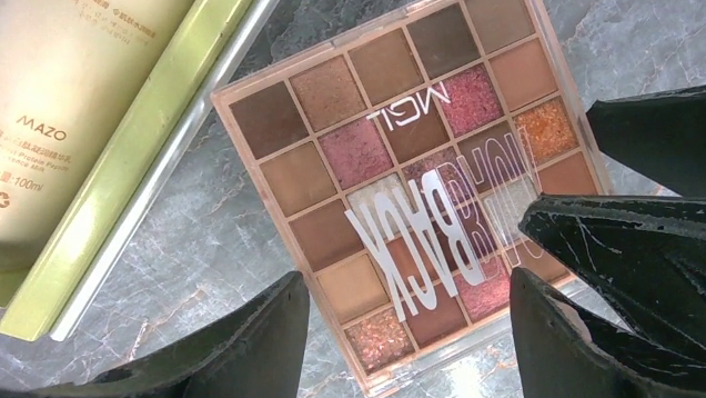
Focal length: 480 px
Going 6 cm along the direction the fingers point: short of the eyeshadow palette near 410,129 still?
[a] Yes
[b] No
b
